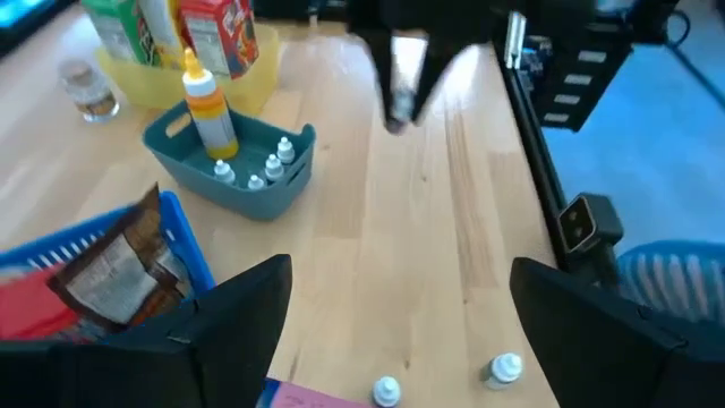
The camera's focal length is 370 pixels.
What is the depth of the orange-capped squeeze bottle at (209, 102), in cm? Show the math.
True size ~ 3.5 cm
Edges: (189, 109), (224, 98)
Size in pixels = sqrt((224 - 189)**2 + (109 - 98)**2) = 37 px
Depth = focal length * true size / size in pixels = 370 * 3.5 / 37 = 35.0 cm
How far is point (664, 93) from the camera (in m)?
2.01
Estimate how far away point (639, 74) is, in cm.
212.5
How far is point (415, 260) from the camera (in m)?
0.35
